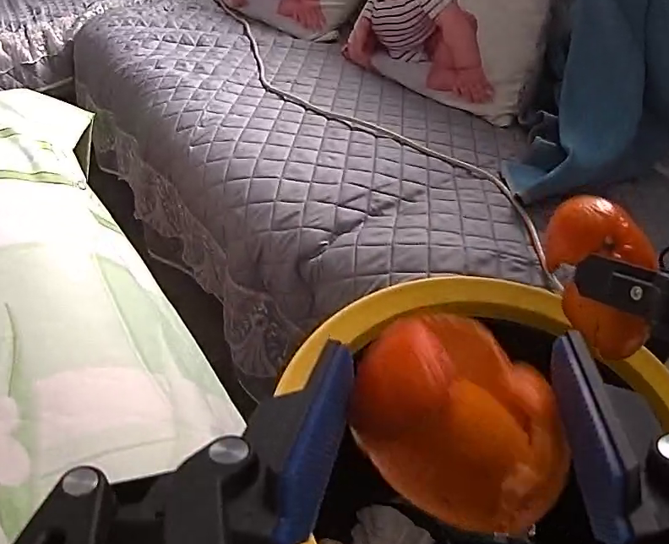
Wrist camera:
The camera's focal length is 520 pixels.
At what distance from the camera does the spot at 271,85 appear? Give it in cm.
81.6 cm.
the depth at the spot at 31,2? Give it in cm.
119.7 cm.
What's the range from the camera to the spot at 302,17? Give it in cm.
99.8 cm.
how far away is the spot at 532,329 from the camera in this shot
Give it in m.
0.348 m.
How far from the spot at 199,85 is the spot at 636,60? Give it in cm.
68.8 cm.
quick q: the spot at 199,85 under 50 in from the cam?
Yes.
